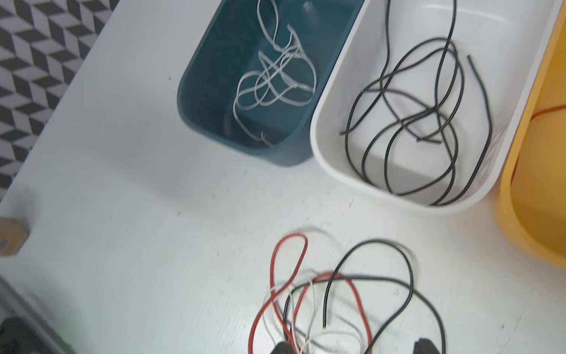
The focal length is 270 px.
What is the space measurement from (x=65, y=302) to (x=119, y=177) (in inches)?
6.60

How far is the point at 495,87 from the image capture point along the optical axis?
9.22 inches

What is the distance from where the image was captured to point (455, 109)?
24.6 cm

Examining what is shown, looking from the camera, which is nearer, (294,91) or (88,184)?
(294,91)

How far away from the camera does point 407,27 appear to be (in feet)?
0.99

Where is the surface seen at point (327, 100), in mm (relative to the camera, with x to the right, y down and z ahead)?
(46, -68, 258)

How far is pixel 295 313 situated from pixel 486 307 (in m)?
0.18

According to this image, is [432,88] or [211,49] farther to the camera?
[211,49]

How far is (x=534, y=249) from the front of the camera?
0.480 ft

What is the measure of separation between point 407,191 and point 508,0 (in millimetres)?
203

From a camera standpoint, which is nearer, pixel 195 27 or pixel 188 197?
pixel 188 197

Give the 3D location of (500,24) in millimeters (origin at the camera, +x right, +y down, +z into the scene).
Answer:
(222, -148, 242)

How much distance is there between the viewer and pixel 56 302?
1.382ft

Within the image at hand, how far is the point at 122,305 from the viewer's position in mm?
372

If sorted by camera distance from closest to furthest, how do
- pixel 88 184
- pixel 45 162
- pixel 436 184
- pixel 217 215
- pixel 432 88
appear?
pixel 436 184 < pixel 432 88 < pixel 217 215 < pixel 88 184 < pixel 45 162

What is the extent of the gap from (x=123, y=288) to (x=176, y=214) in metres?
0.11

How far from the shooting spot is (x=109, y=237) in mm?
415

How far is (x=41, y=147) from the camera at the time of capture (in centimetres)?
55.0

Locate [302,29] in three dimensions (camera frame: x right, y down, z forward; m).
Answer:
(0.030, -0.181, 0.369)

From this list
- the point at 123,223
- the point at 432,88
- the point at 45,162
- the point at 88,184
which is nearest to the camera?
the point at 432,88

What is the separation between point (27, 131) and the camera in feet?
1.80

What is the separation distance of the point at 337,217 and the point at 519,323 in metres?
0.18

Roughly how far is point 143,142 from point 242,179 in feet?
0.61
